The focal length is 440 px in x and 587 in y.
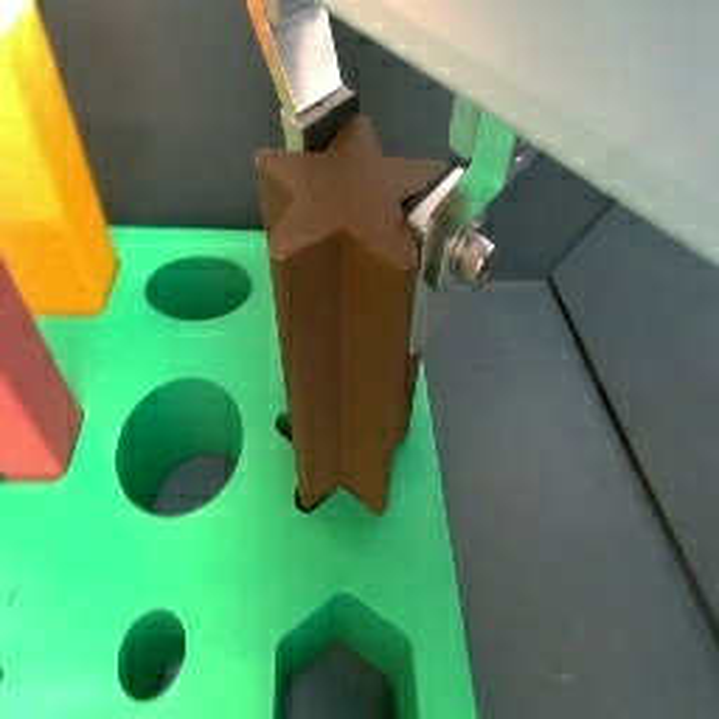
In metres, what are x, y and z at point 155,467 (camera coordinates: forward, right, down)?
(0.218, -0.098, 0.041)

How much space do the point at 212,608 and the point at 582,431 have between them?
0.744ft

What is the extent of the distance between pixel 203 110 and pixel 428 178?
181 millimetres

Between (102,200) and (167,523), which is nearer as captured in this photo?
(167,523)

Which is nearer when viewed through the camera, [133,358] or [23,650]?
[23,650]

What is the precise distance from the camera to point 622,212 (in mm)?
305

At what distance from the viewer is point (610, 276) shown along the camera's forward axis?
297 mm

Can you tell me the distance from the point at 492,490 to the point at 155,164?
9.62 inches

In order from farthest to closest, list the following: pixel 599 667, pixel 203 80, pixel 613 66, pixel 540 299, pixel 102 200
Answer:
pixel 540 299 > pixel 102 200 > pixel 203 80 > pixel 599 667 > pixel 613 66

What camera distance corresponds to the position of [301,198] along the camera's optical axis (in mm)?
122

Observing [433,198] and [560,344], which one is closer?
[433,198]

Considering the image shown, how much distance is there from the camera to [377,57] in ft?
0.83

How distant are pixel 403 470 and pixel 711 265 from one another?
0.707 ft

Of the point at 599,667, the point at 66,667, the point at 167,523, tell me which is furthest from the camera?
the point at 599,667

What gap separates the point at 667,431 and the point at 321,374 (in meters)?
0.22

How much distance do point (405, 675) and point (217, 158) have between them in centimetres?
23.3

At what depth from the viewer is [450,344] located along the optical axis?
0.30m

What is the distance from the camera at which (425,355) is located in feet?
0.95

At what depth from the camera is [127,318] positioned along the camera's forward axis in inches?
8.68

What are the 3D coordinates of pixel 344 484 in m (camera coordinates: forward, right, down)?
(0.174, -0.003, 0.037)

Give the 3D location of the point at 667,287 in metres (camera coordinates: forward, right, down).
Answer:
(0.269, 0.196, -0.033)

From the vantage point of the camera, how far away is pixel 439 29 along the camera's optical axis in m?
0.07

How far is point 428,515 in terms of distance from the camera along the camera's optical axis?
179 mm
